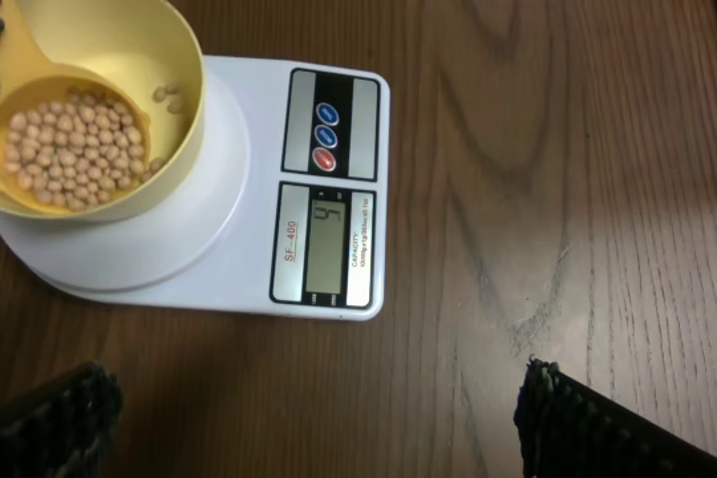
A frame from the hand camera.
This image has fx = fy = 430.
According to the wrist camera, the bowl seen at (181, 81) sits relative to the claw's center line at 48 mm up.
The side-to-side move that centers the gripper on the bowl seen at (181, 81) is 71 mm to the left.
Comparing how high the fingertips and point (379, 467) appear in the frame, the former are higher.
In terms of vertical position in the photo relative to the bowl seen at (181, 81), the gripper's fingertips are further down.
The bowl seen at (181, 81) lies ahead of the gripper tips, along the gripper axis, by 160 mm.
